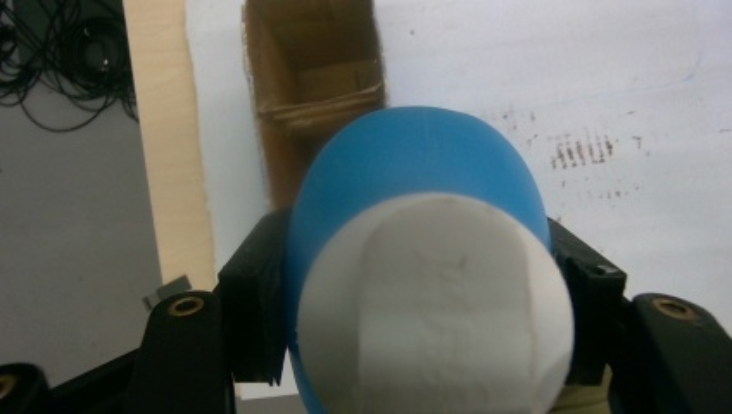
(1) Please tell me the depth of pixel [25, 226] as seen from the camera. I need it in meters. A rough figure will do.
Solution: 1.19 m
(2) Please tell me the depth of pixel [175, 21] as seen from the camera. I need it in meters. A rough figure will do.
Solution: 0.48 m
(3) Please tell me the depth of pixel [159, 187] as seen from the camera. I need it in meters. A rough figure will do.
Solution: 0.49 m
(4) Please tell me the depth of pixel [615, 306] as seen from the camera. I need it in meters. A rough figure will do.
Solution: 0.07 m
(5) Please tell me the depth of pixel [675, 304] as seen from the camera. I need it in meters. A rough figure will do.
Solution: 0.07 m
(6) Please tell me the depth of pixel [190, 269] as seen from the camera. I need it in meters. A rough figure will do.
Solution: 0.48 m
